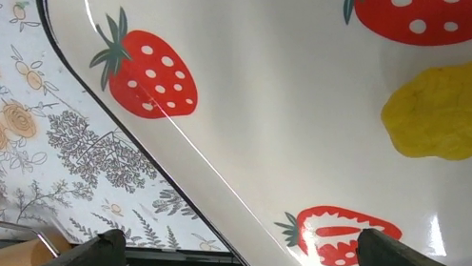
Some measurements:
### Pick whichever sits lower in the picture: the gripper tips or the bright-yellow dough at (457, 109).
the gripper tips

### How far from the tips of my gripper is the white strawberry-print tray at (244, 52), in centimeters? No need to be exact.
9

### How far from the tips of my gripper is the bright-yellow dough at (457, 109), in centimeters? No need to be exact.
9

